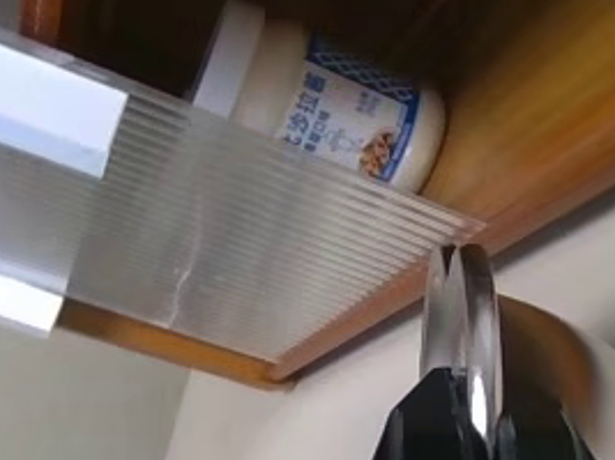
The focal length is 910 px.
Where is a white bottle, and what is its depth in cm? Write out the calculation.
Location: (270, 77)
Opposite edges: (211, 50), (439, 144)
Size in pixels = sqrt((439 - 211)^2 + (144 - 50)^2) = 247 px
True size: about 9.7 cm
Depth = focal length * true size / size in pixels = 910 * 9.7 / 247 = 35.7 cm
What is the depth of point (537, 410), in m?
0.089
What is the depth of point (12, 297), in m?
0.409
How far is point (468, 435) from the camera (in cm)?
8.5
